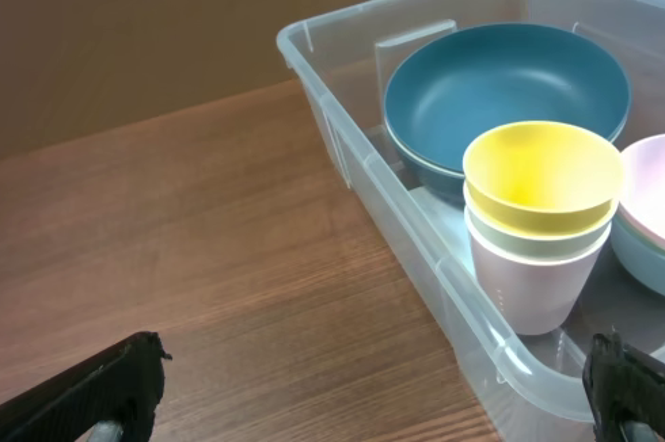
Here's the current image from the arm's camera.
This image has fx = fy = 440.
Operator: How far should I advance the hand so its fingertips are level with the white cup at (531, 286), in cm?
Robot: 11.5 centimeters
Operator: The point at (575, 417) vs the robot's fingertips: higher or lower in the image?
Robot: lower
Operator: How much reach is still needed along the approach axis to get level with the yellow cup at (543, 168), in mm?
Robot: 156 millimeters
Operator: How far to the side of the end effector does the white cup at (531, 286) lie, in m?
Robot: 0.081 meters to the right
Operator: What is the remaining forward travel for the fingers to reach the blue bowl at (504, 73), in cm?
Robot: 36.9 centimeters
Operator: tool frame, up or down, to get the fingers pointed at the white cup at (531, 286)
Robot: down
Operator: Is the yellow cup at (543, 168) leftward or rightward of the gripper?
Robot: right
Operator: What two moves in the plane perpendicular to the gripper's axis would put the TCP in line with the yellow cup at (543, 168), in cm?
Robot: 9.3 centimeters to the right and 2.0 centimeters down
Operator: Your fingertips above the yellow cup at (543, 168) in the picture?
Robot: no
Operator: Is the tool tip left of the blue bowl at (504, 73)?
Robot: yes
